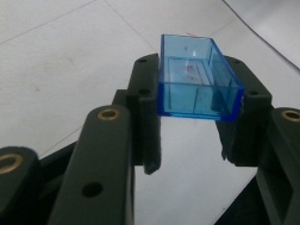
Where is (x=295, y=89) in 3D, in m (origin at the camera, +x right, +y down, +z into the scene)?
(0.131, -0.020, 0.222)

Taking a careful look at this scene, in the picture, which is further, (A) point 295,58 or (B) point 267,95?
(A) point 295,58

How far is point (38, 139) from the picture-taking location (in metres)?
0.176

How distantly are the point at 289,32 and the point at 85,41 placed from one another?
0.200 m

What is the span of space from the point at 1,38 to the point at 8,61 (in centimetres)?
2.2

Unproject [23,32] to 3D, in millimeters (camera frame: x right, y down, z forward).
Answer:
(-100, -63, 209)

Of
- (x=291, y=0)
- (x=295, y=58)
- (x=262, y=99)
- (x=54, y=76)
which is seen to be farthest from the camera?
(x=291, y=0)

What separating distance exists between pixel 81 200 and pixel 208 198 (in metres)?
0.138

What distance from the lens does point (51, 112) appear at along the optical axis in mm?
185

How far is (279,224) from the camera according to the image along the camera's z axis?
0.231 ft

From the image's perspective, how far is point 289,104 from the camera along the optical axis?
21.5cm

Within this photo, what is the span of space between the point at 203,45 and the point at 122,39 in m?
0.106

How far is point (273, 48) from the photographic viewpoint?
23.9cm

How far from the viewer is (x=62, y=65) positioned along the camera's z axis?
0.661 feet

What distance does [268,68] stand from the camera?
22.8 centimetres

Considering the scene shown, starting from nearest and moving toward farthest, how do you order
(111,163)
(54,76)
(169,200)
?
(111,163) → (169,200) → (54,76)

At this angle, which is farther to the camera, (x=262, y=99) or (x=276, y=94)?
(x=276, y=94)

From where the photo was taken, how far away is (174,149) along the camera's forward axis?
7.30 inches

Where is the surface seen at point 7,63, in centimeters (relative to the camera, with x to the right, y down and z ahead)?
(-10.4, -3.6, 19.6)

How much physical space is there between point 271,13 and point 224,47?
77 mm

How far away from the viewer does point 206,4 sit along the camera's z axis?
251 millimetres

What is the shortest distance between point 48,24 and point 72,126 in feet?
0.307
